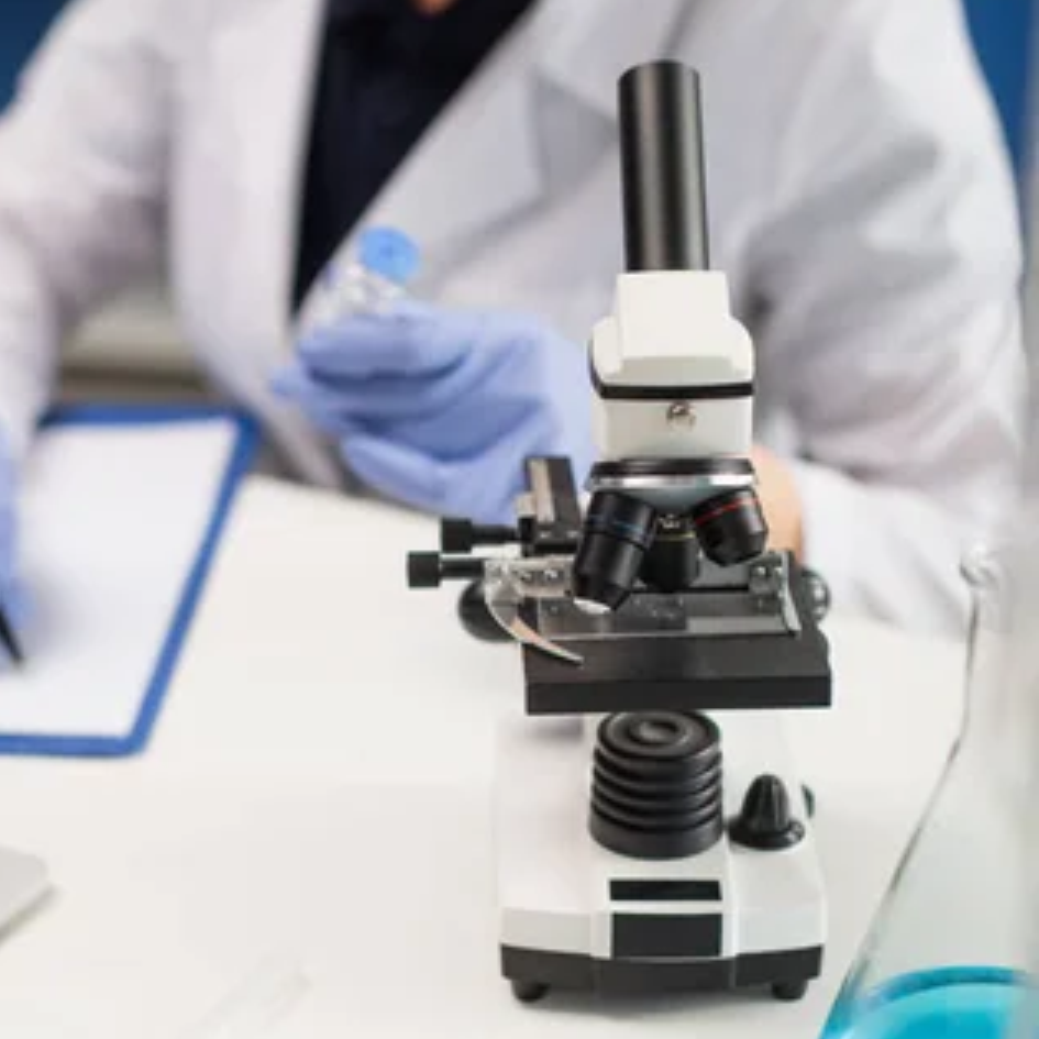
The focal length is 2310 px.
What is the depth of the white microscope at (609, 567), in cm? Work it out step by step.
Opposite edges: (620, 120), (821, 963)
Actual span ≈ 30.0 cm
Span in the image = √((821 − 620)² + (963 − 120)²) = 867 px
Distance = focal length × actual span ÷ span in the image = 2310 × 30.0 ÷ 867 = 79.9 cm
